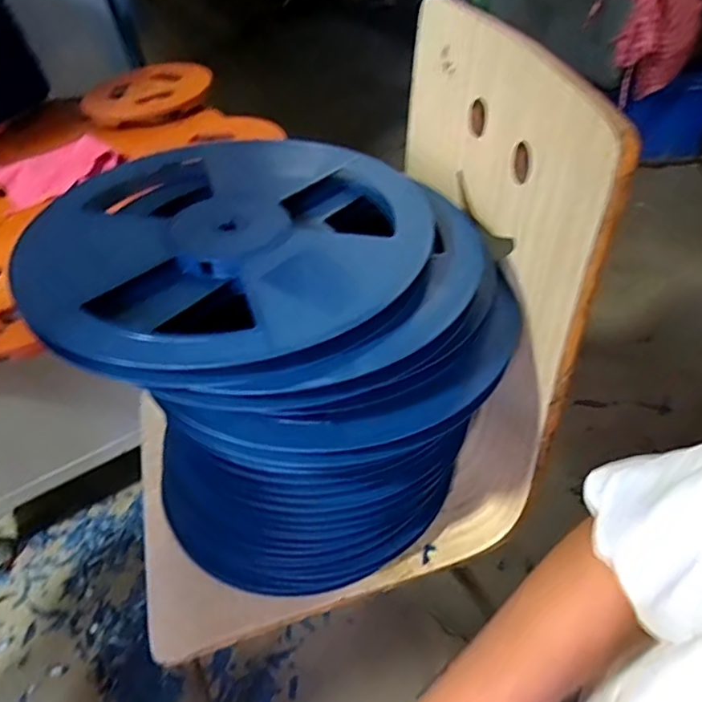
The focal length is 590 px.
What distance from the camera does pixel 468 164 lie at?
0.577 m

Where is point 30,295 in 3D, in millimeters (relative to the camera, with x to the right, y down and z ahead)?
(-219, -38, 412)

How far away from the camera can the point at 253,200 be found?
1.669ft

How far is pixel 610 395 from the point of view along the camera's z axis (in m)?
1.177

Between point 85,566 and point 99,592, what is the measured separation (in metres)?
0.063

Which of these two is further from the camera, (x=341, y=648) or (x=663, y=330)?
(x=663, y=330)

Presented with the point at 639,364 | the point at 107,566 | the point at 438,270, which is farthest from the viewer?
the point at 639,364

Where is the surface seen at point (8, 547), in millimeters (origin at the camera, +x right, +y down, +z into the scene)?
(-635, 365, 1100)

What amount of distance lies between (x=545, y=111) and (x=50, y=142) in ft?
3.414

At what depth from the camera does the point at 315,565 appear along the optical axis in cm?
58.7

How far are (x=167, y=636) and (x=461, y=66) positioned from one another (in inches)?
24.07

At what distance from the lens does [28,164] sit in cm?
107.8

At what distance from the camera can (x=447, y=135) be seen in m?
0.603

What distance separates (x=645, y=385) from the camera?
1166mm

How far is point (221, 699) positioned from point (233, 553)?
1.545 ft

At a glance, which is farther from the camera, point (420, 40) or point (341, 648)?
point (341, 648)

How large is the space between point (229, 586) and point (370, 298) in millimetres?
360

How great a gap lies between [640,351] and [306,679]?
0.888 m

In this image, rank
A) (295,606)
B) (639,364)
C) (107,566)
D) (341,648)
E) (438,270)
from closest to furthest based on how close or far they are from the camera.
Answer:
(438,270)
(295,606)
(341,648)
(107,566)
(639,364)

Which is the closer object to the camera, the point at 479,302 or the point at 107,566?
the point at 479,302

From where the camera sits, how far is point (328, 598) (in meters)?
0.590

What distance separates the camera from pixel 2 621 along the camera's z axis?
1.011 meters

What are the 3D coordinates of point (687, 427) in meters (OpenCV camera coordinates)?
(0.644, 0.146, 1.119)
